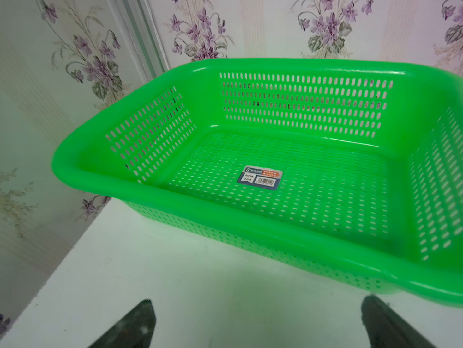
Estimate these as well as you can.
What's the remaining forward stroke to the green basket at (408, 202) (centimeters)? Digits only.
13.2
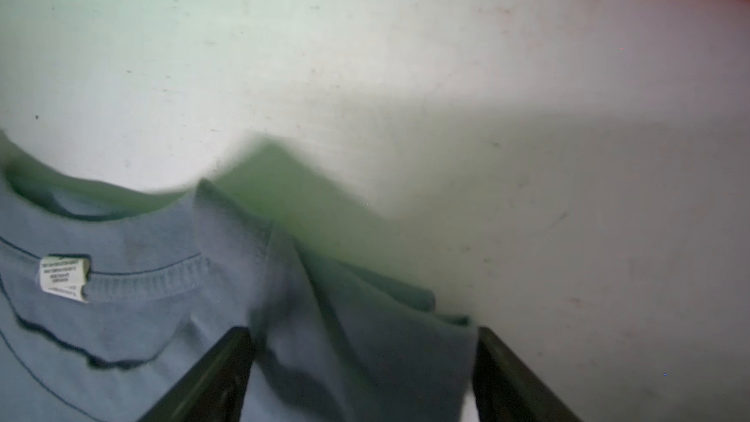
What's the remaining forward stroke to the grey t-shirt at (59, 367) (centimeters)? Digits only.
2.0
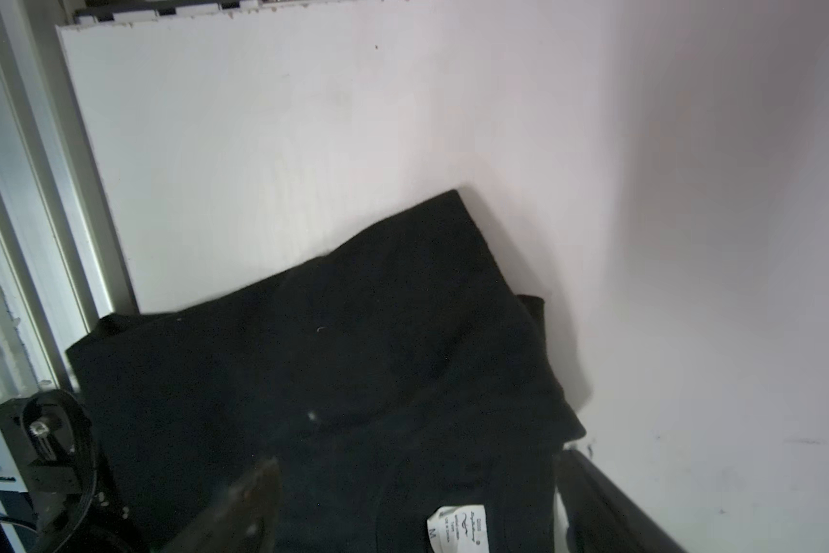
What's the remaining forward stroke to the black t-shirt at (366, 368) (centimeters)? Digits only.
5.3
